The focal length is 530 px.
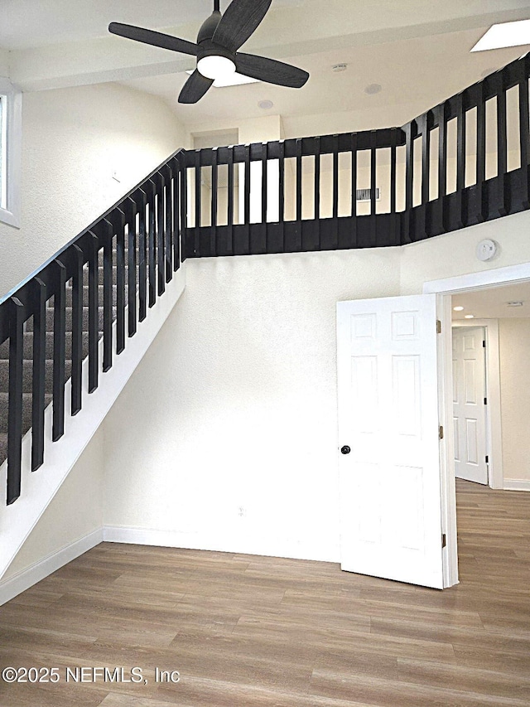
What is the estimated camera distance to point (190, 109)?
6348 mm

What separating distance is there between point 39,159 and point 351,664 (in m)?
4.21

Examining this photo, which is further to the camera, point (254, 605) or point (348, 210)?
point (348, 210)

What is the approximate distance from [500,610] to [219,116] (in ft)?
19.3

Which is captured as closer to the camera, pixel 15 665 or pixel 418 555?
pixel 15 665

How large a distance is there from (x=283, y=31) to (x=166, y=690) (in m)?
3.87

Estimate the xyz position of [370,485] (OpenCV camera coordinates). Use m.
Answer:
(0.79, 0.98, 3.97)

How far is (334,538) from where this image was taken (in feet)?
13.8

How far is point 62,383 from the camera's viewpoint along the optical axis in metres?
2.55

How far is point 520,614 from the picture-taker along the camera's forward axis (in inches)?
131

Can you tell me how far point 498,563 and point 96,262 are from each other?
12.2 feet

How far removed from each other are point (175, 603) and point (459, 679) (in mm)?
1764

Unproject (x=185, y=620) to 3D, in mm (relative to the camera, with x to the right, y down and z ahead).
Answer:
(-487, 1626, 3254)

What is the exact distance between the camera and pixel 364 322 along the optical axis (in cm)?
402

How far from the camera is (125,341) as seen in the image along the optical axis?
329 cm

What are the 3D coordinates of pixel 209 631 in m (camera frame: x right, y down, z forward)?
(-0.33, 1.62, 3.11)

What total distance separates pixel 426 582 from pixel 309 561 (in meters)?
0.92

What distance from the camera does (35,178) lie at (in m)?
4.28

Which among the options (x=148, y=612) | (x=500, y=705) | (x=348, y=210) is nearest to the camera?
(x=500, y=705)

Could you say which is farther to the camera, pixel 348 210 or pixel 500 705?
pixel 348 210

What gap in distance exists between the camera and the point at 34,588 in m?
3.72

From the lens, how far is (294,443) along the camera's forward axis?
4.30 meters

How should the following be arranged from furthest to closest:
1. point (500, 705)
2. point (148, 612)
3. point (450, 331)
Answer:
point (450, 331)
point (148, 612)
point (500, 705)
